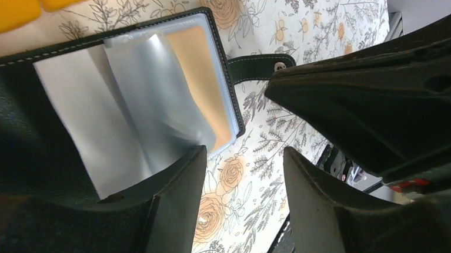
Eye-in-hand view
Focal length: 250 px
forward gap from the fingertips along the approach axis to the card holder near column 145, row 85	12 millimeters.
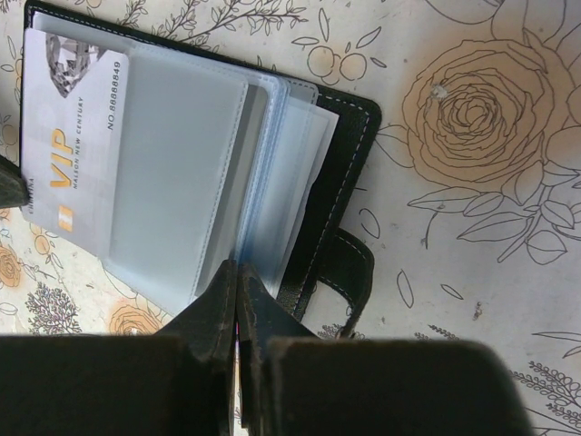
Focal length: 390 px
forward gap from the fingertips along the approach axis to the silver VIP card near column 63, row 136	51 millimeters.
